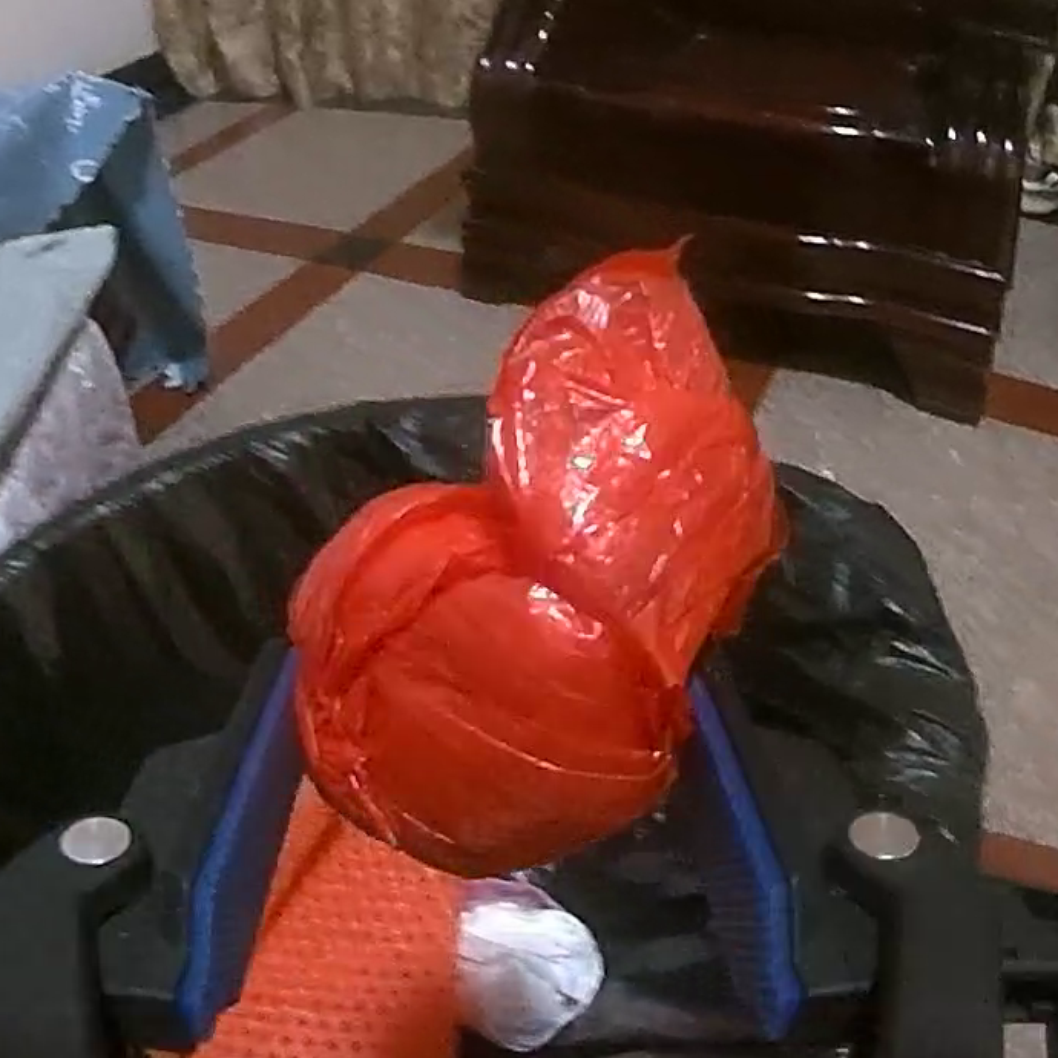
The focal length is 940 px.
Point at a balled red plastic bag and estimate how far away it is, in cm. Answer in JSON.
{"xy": [499, 641], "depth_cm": 10.0}
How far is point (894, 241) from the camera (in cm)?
107.8
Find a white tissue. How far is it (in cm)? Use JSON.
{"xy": [532, 966], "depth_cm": 28.3}
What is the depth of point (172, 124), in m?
2.41
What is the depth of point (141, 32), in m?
2.47
